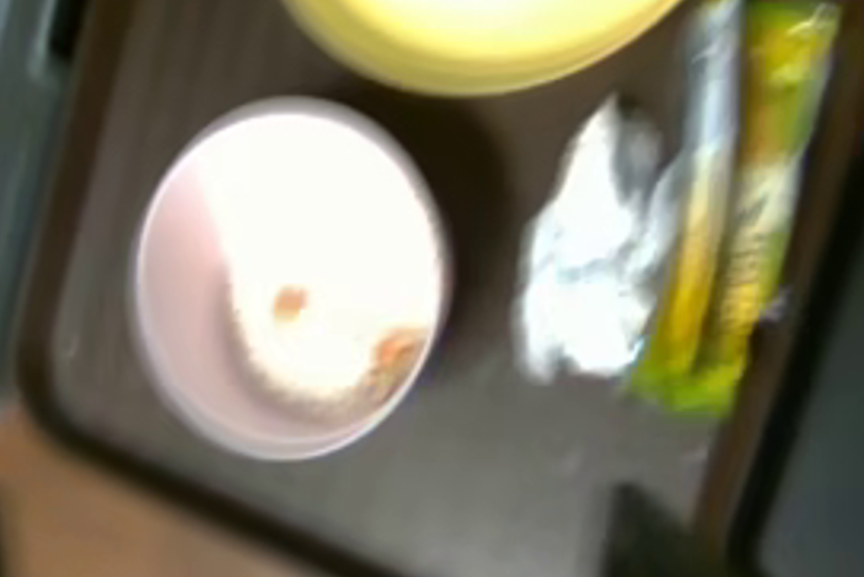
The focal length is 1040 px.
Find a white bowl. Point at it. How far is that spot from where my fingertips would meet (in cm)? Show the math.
Where the fingertips would meet: pixel (288, 570), depth ≈ 9.5 cm
White bowl: pixel (288, 205), depth ≈ 39.5 cm
Ahead = object depth - fingertip depth = 39.5 - 9.5 = 30.0 cm
Right of the fingertips ≈ 0.0 cm
Down from the fingertips ≈ -2.9 cm
Distance = sqrt(ahead^2 + right^2 + down^2) = sqrt(30.0^2 + 0.0^2 + (-2.9)^2) = 30.1 cm
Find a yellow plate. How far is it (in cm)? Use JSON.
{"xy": [479, 20], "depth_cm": 37.5}
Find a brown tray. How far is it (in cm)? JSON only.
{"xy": [451, 511], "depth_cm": 37.2}
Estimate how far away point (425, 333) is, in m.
0.36
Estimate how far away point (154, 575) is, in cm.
43.0
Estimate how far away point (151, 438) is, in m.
0.43
